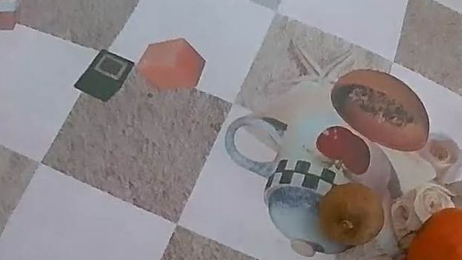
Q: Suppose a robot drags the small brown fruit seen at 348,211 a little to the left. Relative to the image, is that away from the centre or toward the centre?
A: toward the centre
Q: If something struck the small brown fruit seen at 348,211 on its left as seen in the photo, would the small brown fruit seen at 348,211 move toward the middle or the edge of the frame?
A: the edge
